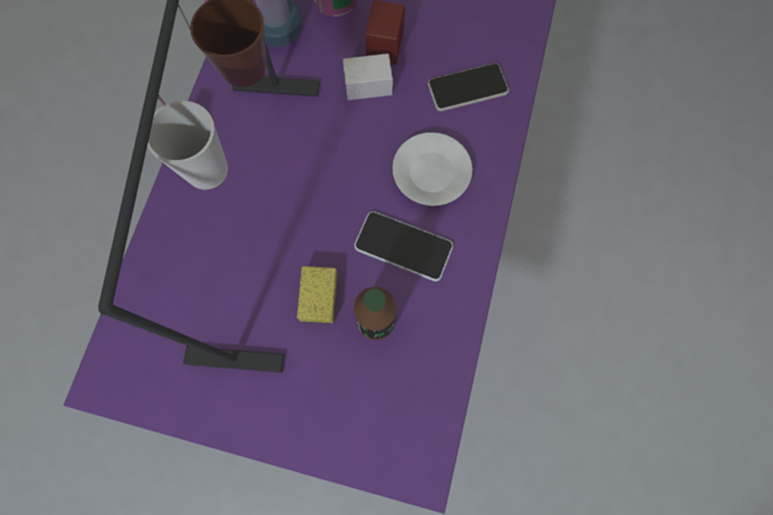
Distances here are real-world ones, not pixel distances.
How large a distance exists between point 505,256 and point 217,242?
3.461ft

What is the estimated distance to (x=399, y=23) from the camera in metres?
1.010

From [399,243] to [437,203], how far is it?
0.313 feet

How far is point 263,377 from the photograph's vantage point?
36.02 inches

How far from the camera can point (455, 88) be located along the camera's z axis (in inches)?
41.46

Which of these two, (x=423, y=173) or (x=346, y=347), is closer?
(x=346, y=347)

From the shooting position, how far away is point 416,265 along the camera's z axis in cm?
95.9

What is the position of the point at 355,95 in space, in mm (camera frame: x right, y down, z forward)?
(-57, -300, 1042)

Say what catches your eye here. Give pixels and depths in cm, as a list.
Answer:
- bottle [375,312]: 78.3 cm
- plate [432,169]: 101.2 cm

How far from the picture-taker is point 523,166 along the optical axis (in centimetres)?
187.8

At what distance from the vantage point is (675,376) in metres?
1.691

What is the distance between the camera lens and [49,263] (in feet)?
5.848

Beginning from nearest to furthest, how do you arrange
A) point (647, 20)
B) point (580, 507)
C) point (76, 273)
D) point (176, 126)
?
point (176, 126), point (580, 507), point (76, 273), point (647, 20)

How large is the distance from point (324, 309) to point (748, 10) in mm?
2066

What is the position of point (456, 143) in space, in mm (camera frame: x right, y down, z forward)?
(126, -204, 1010)

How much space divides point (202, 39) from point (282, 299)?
1.445 ft

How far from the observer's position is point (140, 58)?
78.33 inches

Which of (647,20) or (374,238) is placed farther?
(647,20)
